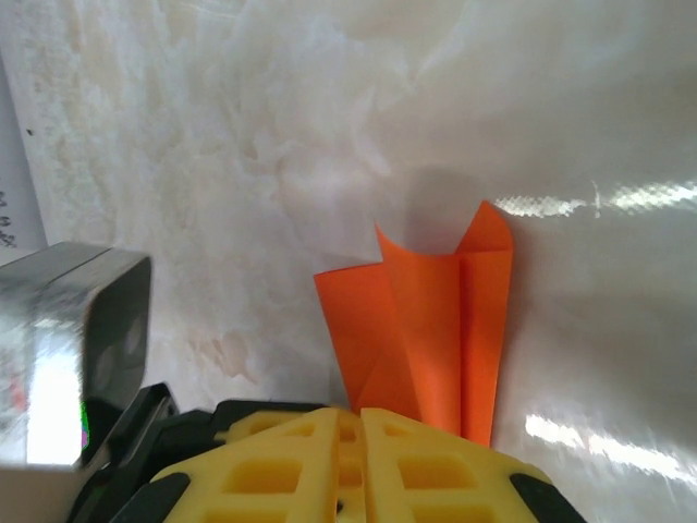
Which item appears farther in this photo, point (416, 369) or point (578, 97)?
point (416, 369)

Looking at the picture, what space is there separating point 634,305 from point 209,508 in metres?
0.09

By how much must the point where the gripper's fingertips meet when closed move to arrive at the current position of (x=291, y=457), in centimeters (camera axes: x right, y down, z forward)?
(-1.0, -0.4, -2.4)

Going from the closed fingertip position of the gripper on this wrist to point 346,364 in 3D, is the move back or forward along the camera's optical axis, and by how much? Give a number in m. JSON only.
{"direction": "forward", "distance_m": 0.051}

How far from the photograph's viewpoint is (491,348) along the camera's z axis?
0.345ft

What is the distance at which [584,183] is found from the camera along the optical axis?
0.09 metres

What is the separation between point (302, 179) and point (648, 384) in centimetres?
11.7

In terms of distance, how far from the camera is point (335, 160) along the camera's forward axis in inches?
5.50

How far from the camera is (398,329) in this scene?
0.398 ft

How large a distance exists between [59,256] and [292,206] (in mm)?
81

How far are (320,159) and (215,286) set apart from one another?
0.11 m

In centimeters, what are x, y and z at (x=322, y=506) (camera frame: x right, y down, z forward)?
(-0.3, 3.2, 5.7)

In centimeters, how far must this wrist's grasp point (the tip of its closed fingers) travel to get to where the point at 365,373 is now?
4.5

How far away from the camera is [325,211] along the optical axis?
0.486ft

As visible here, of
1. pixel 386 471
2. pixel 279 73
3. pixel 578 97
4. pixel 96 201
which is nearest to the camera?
pixel 386 471

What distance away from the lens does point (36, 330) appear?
0.07 m

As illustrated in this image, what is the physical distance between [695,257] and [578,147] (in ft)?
0.10

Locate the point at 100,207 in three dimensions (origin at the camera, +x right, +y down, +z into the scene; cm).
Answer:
(-20.6, -4.9, 35.2)

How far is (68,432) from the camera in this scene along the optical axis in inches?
3.20

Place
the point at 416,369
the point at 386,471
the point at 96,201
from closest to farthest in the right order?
the point at 386,471
the point at 416,369
the point at 96,201

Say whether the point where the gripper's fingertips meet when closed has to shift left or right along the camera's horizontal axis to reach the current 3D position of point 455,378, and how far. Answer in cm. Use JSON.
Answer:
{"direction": "right", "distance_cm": 2.7}

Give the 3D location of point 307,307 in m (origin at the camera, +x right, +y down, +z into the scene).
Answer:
(-0.016, 0.016, 0.167)

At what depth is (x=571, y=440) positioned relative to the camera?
101mm

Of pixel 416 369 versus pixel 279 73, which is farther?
pixel 279 73

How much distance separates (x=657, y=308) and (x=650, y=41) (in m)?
0.05

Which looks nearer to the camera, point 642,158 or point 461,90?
point 642,158

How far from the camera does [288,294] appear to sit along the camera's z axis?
0.18 meters
